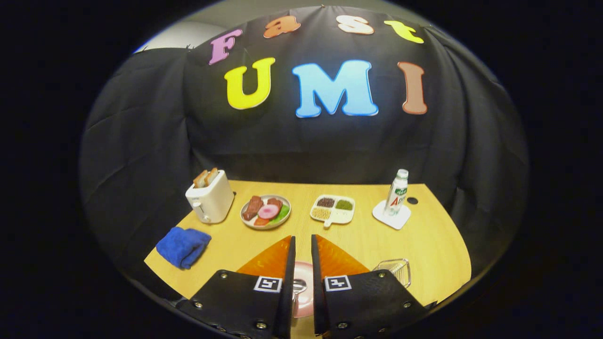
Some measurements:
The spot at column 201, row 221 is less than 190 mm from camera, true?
Nope.
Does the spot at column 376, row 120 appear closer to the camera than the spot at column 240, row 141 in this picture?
Yep.
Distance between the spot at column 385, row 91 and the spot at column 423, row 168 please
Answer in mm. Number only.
417
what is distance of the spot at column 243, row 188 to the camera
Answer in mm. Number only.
661
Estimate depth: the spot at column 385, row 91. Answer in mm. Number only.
437
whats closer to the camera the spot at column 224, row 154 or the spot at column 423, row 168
spot at column 423, row 168
